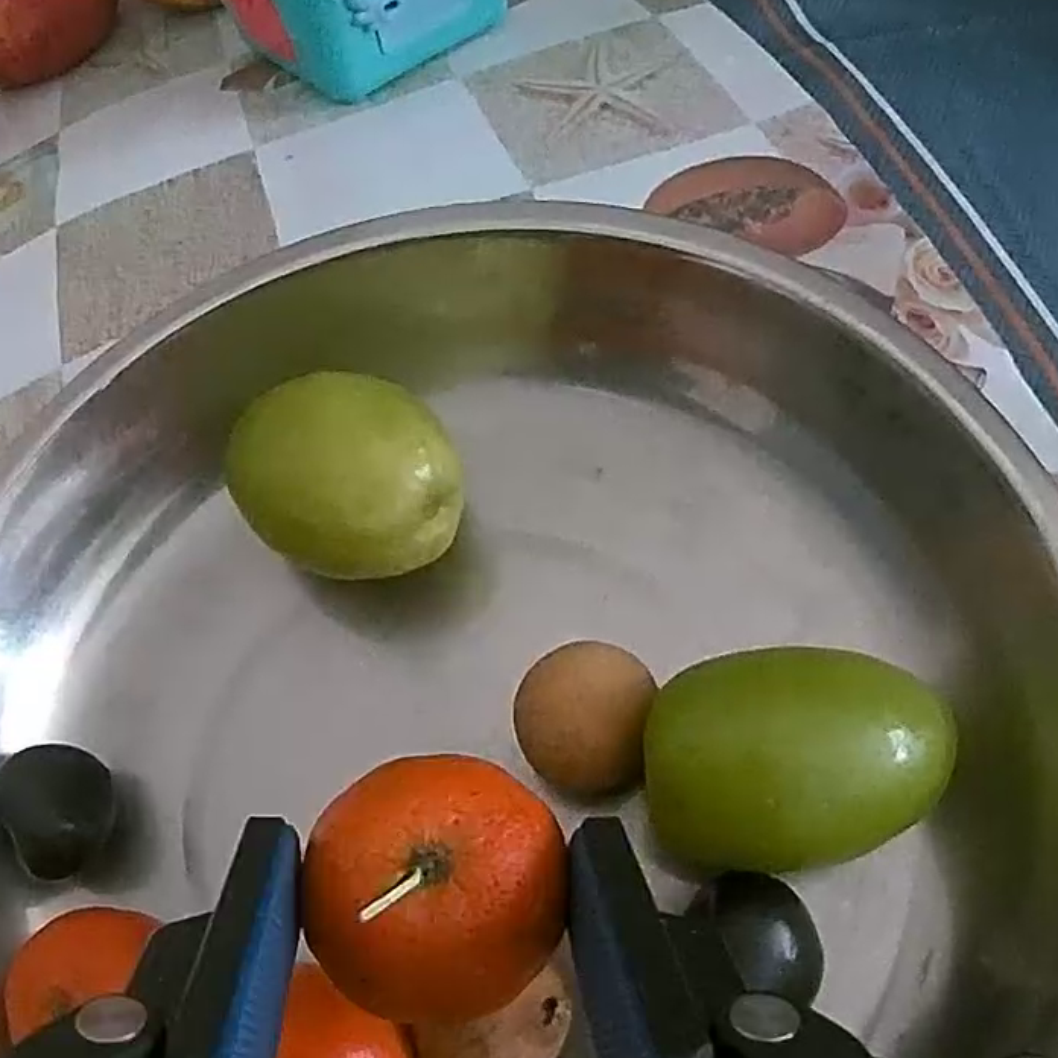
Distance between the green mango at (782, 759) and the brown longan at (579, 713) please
Approx. 3.5 cm.
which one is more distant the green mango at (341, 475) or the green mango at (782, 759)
The green mango at (341, 475).
